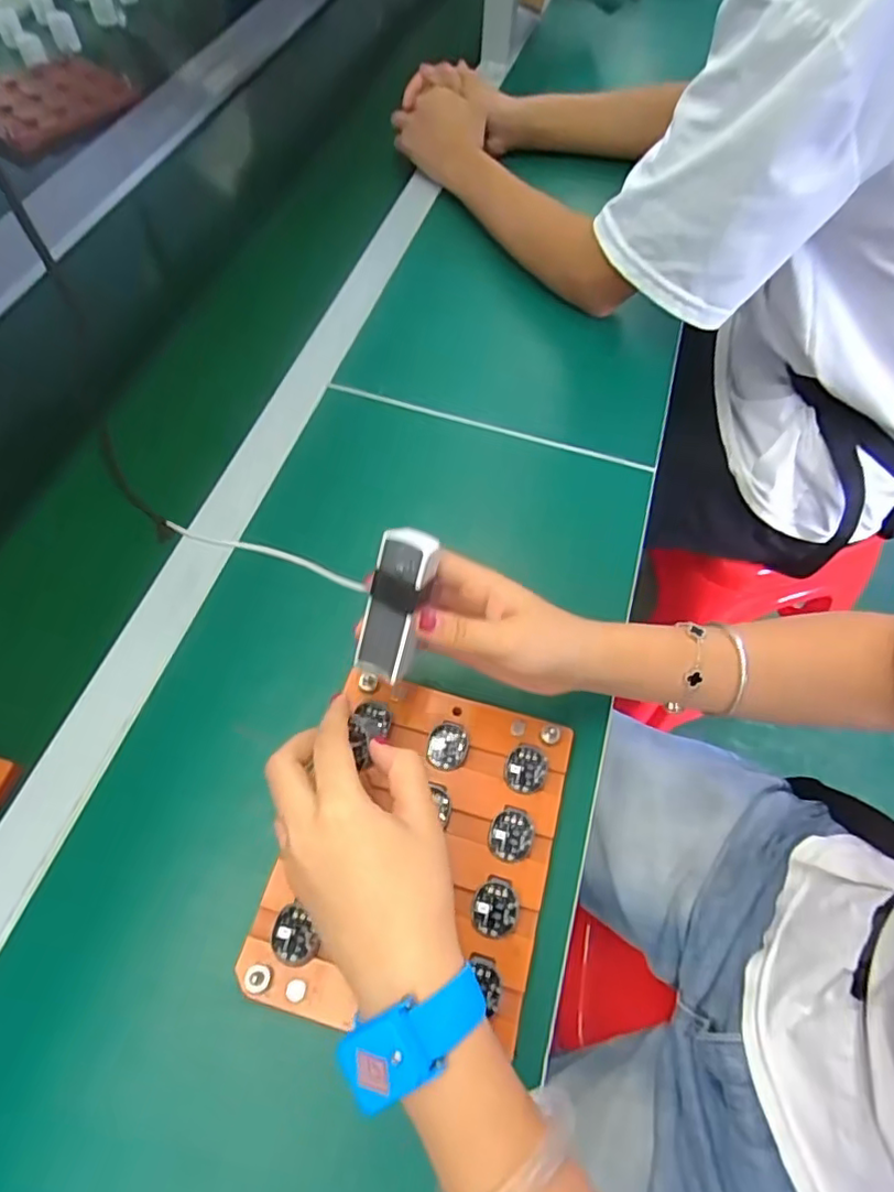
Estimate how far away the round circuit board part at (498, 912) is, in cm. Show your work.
Edge pixels: (495, 878), (495, 939)
Actual size ≈ 3.3 cm
Apparent size = 939 − 878 = 61 px
Focal length ≈ 640 px
Depth = focal length × actual size / apparent size = 640 × 3.3 / 61 = 34.6 cm
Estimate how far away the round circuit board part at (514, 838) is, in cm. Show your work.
Edge pixels: (511, 807), (511, 863)
Actual size ≈ 3.2 cm
Apparent size = 863 − 807 = 56 px
Depth = focal length × actual size / apparent size = 640 × 3.2 / 56 = 36.6 cm
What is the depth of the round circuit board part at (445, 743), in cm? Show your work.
Edge pixels: (447, 721), (447, 771)
Actual size ≈ 3.1 cm
Apparent size = 771 − 721 = 50 px
Depth = focal length × actual size / apparent size = 640 × 3.1 / 50 = 39.7 cm
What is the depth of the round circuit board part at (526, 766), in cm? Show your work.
Edge pixels: (526, 744), (526, 794)
Actual size ≈ 3.1 cm
Apparent size = 794 − 744 = 50 px
Depth = focal length × actual size / apparent size = 640 × 3.1 / 50 = 39.7 cm
